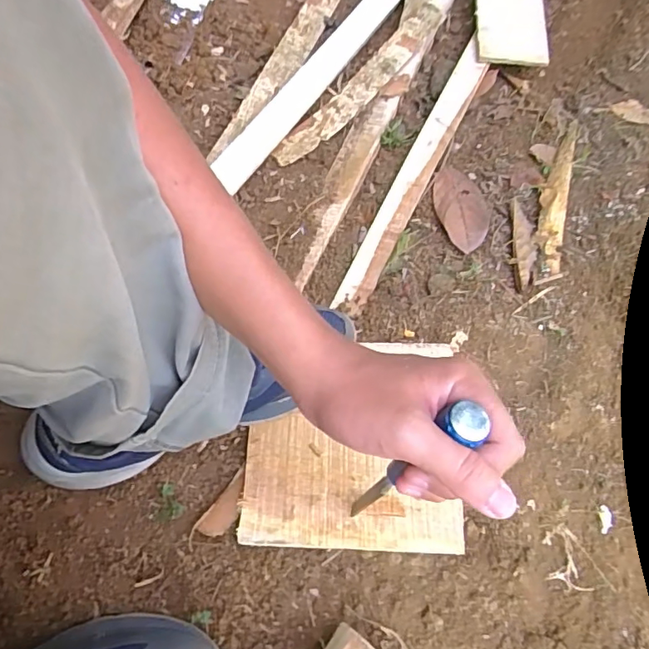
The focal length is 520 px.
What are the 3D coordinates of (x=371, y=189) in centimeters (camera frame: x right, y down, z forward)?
(5.7, -16.5, 63.7)

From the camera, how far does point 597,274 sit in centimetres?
59.1

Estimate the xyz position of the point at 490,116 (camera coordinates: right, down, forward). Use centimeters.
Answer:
(21.4, -26.9, 67.6)

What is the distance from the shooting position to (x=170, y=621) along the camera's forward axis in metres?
0.42

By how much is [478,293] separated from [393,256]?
0.328 feet

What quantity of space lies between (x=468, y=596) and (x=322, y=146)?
0.52m

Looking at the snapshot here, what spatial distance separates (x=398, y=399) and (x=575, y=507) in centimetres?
37.1

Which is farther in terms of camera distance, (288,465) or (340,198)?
(340,198)

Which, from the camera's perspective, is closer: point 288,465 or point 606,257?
point 288,465

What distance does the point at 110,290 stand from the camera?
0.619ft

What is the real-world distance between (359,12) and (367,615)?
717 millimetres

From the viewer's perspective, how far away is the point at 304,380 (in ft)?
0.89

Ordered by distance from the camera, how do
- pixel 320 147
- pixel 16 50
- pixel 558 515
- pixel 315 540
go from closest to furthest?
pixel 16 50 < pixel 315 540 < pixel 558 515 < pixel 320 147

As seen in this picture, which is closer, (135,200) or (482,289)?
(135,200)

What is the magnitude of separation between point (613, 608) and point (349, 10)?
776 mm

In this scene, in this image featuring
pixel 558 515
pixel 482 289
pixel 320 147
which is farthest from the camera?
pixel 320 147

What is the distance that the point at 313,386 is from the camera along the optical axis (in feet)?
0.88

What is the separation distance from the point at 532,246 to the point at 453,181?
118 millimetres

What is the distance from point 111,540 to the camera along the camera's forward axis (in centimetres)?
45.0

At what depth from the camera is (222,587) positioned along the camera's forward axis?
1.440 feet

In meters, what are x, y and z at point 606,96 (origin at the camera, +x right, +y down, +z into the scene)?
(0.361, -0.293, 0.670)

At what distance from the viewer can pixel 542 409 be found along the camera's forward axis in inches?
20.67

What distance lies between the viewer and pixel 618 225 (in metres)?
0.61
